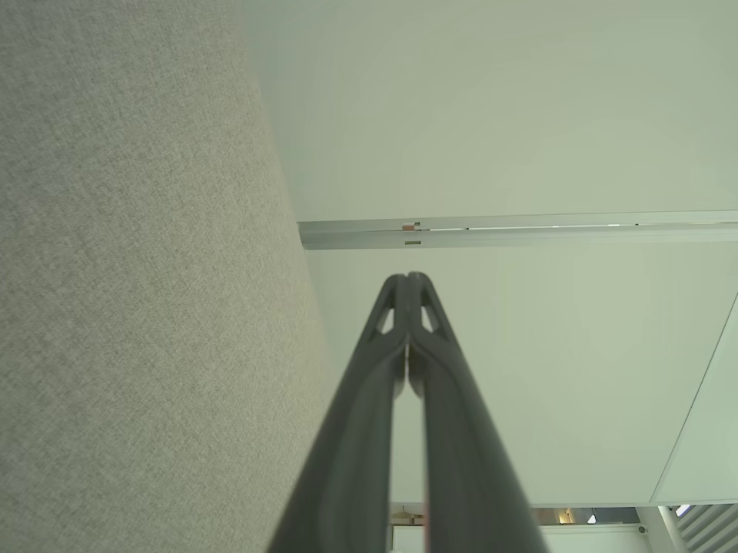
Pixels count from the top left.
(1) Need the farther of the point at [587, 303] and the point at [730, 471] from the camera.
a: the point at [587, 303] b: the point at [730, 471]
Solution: b
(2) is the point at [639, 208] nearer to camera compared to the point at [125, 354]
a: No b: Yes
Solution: a
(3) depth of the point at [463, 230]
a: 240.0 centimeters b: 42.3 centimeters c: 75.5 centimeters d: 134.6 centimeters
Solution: c
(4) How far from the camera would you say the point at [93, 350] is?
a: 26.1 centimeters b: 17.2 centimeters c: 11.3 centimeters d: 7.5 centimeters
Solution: b
